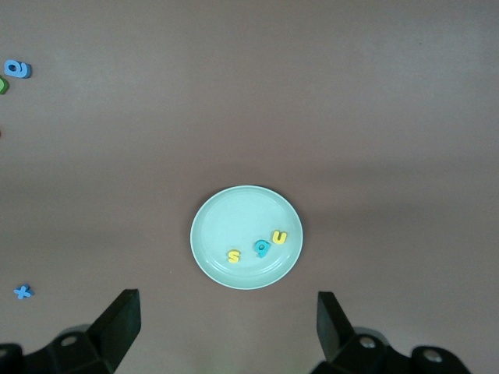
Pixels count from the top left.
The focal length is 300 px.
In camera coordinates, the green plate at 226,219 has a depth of 542 mm.
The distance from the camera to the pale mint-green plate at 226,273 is 561 mm.
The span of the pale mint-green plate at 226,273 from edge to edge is 198 mm.
